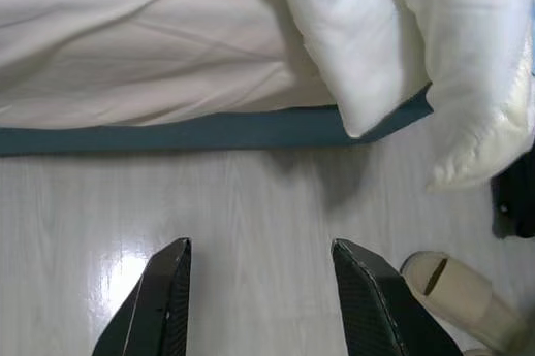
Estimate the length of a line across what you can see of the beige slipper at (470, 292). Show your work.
Physical size ≈ 10.9 cm
Edge pixels: (451, 323), (481, 276)
Apparent size = √((481 - 451)² + (323 - 276)²) = 56 px
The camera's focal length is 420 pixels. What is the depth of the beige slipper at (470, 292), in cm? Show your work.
Depth = focal length × physical size / apparent size = 420 × 10.9 / 56 = 81.8 cm
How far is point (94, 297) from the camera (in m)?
0.68
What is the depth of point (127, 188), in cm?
73.0
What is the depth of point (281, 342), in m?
0.73
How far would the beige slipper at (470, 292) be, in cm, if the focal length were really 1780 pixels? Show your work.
Depth = focal length × physical size / apparent size = 1780 × 10.9 / 56 = 346.5 cm
